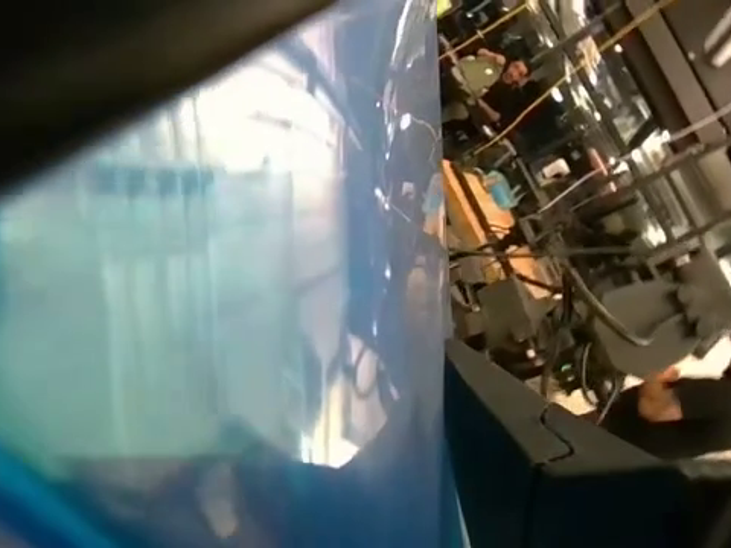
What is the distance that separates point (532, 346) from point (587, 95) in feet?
12.659

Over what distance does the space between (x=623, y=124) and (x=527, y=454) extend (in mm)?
4087

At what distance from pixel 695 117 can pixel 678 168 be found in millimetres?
353

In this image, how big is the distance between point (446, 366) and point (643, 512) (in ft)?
0.170

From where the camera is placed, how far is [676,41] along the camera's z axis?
3328 millimetres

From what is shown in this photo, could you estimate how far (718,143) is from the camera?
3260 millimetres

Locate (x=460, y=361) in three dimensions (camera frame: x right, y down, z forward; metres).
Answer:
(0.018, 0.016, 0.091)

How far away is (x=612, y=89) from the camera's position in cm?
359.2

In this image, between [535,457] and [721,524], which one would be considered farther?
[535,457]

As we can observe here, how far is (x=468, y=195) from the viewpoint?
6.930ft

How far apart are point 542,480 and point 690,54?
13.658 ft

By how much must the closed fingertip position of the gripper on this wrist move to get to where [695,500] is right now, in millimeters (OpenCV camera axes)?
(13, -4, -75)

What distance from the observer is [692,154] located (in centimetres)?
328.9

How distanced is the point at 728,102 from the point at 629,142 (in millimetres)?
605

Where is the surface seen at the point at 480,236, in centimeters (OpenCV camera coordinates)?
(45.0, -14.5, 193.1)

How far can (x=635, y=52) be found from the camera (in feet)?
11.381

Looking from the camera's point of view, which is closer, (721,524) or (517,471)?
(721,524)

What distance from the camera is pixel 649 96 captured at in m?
3.450

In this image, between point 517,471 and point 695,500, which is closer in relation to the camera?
point 695,500

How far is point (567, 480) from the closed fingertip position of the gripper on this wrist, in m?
0.058

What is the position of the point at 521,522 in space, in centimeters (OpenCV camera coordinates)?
(2.0, 3.2, 6.2)

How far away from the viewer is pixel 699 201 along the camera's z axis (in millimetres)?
3231

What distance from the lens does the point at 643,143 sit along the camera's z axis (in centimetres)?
345.3
